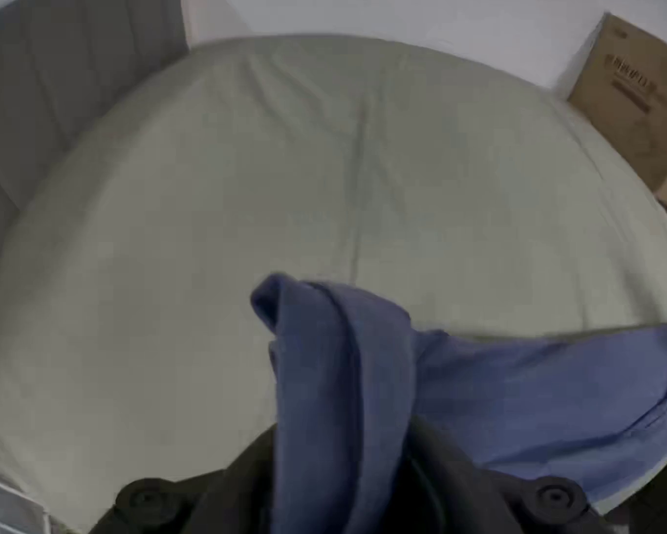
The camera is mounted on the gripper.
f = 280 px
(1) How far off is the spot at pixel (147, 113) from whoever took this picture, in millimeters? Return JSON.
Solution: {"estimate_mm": 424}
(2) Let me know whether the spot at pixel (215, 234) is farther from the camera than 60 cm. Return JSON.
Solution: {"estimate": false}
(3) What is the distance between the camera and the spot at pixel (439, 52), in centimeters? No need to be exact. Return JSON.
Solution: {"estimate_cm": 75}
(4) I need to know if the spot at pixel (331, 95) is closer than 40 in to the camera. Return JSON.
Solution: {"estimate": true}
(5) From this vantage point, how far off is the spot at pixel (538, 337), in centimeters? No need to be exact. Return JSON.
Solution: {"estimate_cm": 20}
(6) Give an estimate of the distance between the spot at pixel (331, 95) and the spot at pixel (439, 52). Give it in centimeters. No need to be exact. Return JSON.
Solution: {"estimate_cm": 67}
